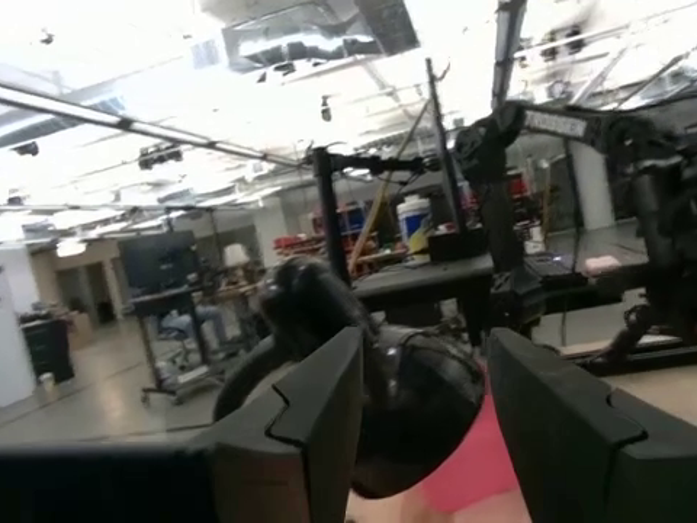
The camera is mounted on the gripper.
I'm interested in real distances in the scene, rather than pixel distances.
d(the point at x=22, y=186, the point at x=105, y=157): 0.83 metres
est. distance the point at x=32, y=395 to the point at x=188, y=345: 1.87 metres
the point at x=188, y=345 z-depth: 4.10 metres
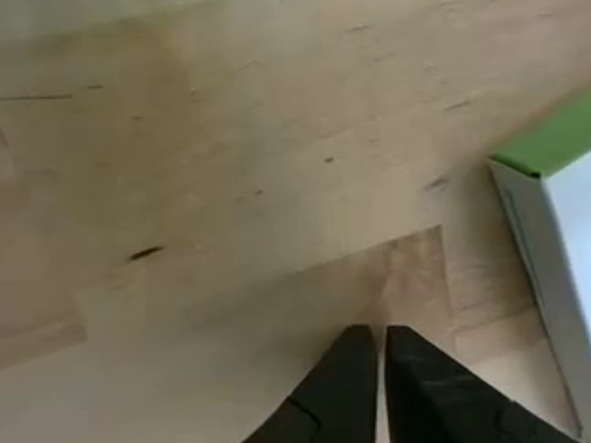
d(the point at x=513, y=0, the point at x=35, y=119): 0.08 metres
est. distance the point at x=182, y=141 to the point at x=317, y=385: 0.04 metres
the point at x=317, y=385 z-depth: 0.08 metres
